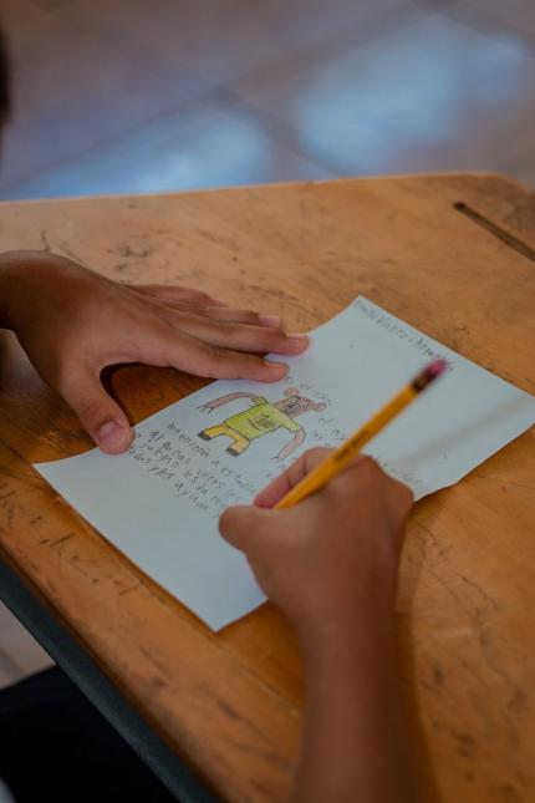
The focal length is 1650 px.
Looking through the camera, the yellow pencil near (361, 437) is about 76 centimetres away.
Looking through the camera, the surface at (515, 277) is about 101 centimetres away.
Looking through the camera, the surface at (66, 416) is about 90 centimetres away.
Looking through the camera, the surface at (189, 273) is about 100 centimetres away.
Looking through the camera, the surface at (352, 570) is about 77 centimetres away.
